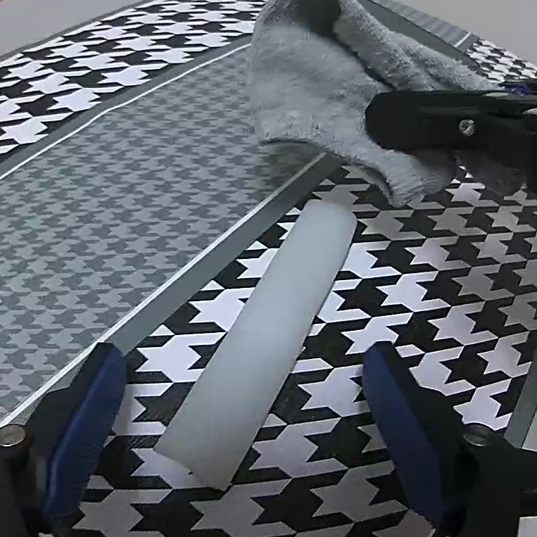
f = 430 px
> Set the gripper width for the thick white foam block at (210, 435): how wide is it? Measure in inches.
0.9 in
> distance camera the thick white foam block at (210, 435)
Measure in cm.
10.8 cm
